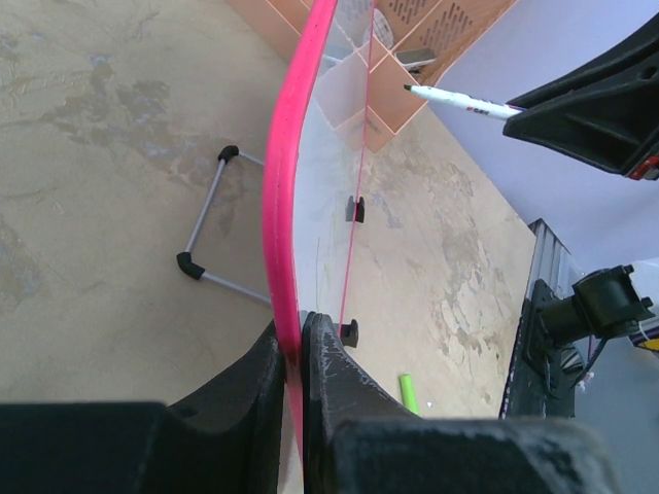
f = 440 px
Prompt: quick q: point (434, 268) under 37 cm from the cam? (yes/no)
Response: no

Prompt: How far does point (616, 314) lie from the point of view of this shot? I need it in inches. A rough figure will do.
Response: 22 in

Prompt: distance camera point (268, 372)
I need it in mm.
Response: 98 mm

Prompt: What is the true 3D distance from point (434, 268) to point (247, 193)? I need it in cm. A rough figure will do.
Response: 28 cm

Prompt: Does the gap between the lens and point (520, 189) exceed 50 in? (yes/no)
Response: no

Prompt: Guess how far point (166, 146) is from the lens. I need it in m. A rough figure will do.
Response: 0.40 m

